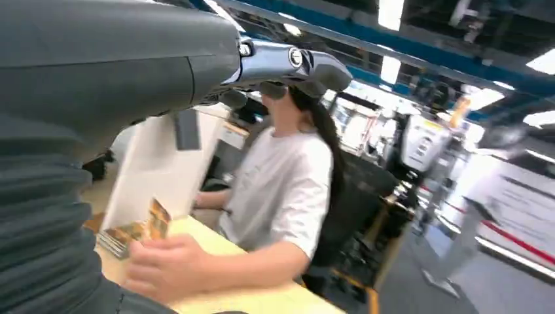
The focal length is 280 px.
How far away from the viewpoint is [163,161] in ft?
1.577

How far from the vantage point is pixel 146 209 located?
0.487 meters

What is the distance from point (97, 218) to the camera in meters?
0.468

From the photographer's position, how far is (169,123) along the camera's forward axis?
460mm

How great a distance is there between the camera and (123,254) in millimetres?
406

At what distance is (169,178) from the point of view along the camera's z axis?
1.676ft

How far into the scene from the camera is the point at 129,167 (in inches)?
16.64
